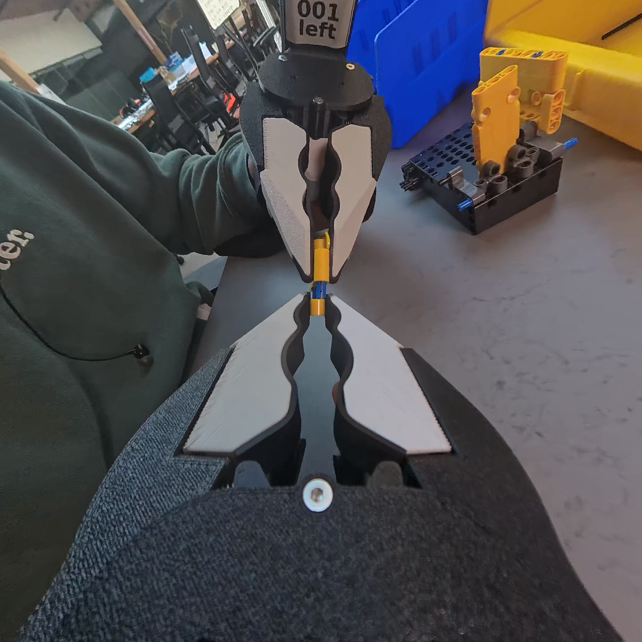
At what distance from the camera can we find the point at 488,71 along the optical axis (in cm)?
19.2

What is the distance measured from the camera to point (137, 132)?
3.049 m

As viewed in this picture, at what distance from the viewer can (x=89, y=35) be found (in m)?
4.655

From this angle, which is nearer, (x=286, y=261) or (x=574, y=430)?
(x=574, y=430)

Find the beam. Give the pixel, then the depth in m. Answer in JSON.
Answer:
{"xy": [320, 258], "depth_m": 0.133}

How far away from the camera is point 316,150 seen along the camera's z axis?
185 millimetres

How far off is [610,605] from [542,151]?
0.719ft

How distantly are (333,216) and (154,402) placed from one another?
0.691ft

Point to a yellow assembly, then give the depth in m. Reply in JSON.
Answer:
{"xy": [486, 180], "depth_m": 0.177}

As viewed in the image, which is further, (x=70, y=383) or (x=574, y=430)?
(x=70, y=383)

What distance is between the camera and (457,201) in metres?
0.198

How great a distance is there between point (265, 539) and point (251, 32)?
16.938 feet

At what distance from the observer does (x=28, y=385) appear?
175mm

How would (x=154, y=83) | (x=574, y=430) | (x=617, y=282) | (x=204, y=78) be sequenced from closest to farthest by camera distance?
(x=574, y=430)
(x=617, y=282)
(x=154, y=83)
(x=204, y=78)

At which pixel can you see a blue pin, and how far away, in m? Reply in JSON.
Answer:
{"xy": [318, 293], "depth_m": 0.139}

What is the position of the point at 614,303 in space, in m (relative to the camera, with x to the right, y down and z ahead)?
(0.148, -0.009, 0.136)

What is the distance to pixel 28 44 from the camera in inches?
163.81

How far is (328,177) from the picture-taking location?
0.173 metres

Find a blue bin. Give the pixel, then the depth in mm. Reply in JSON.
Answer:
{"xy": [417, 62], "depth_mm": 261}

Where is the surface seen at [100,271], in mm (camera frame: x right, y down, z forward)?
(-196, -44, 239)

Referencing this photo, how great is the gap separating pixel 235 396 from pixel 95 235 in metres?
0.274
